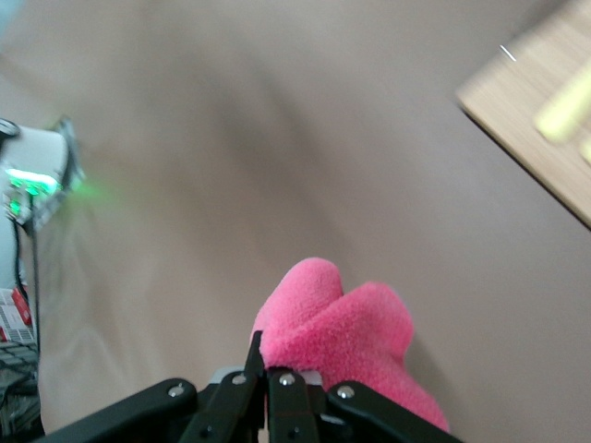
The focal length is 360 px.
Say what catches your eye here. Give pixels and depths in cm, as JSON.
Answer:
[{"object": "fabric", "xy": [343, 343], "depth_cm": 13.7}]

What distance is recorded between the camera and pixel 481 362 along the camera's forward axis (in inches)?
13.54

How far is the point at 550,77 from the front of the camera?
0.343 metres

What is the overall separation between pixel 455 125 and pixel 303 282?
32.2 cm

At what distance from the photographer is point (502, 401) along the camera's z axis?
1.084ft

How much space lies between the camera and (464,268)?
0.365m

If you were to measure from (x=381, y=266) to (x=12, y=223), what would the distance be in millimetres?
844

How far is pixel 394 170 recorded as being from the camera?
1.368ft

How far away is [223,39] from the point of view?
59.7 centimetres

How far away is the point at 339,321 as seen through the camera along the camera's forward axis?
5.54 inches

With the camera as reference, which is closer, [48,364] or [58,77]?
[48,364]

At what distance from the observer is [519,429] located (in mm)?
321

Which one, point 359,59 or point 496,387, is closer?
point 496,387

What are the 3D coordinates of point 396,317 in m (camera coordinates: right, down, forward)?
(0.044, 0.042, 0.159)

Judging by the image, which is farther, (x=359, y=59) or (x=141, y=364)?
(x=141, y=364)

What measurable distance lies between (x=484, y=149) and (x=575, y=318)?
180 millimetres

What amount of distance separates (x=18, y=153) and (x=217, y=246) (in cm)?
48.6

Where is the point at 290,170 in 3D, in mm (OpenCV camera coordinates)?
(-10, -72, 488)
